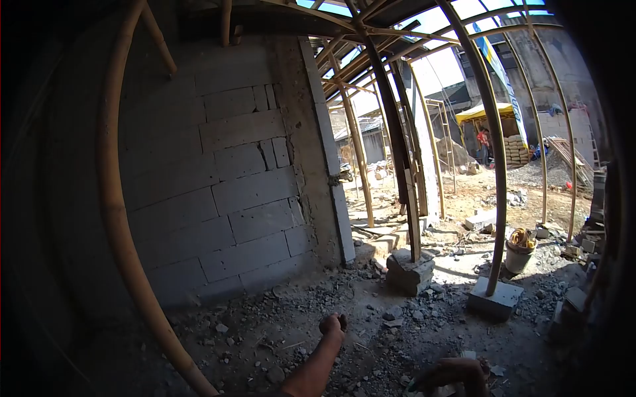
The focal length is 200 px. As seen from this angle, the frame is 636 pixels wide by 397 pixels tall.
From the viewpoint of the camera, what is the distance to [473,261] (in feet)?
3.949

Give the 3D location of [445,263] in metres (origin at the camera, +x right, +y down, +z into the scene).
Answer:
(1.117, 0.456, 1.359)

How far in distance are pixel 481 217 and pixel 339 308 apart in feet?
6.245

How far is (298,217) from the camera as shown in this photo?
4.476ft

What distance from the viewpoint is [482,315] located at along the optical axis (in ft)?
2.283

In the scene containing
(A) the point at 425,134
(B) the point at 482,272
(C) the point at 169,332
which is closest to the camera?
(C) the point at 169,332

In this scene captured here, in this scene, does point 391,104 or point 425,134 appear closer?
point 391,104

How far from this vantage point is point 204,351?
84.4 cm

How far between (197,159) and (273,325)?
1129 mm

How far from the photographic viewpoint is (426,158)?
185.7cm

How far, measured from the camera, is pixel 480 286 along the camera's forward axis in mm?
795

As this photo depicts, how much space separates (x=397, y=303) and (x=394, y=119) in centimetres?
110.7

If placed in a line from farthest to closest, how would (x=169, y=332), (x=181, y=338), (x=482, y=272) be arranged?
(x=482, y=272) > (x=181, y=338) > (x=169, y=332)

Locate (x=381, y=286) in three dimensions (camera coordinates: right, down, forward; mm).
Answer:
(513, 558, 1301)

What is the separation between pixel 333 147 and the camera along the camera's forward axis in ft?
4.456

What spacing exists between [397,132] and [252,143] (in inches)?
34.48

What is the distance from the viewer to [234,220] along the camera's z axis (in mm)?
1199

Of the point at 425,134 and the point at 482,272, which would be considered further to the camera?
the point at 425,134

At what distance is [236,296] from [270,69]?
5.228 ft

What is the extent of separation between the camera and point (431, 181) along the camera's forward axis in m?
1.927

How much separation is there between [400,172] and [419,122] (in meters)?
1.263

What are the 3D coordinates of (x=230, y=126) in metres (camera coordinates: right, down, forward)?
(-0.499, -0.517, 1.149)
